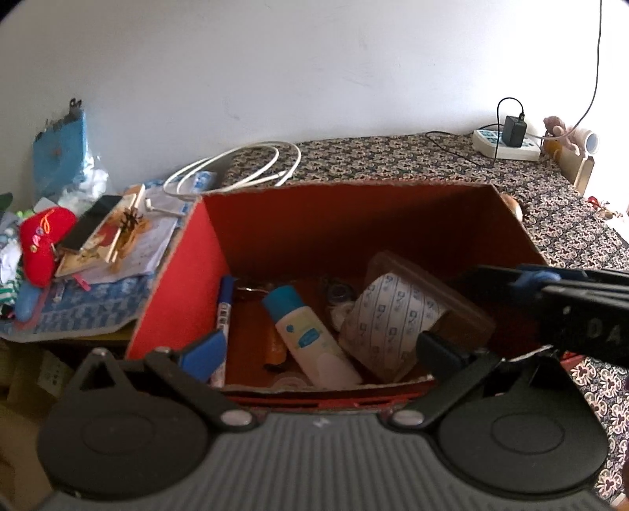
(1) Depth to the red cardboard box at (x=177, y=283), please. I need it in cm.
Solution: 20.7 centimetres from the camera.
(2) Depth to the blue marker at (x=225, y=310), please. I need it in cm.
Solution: 28.0 centimetres from the camera.
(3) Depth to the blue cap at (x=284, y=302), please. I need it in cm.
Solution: 28.0 centimetres from the camera.
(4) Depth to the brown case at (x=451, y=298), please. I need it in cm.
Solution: 23.7 centimetres from the camera.
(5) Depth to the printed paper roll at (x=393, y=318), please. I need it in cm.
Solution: 20.2 centimetres from the camera.
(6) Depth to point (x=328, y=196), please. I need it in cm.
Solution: 26.4 centimetres from the camera.
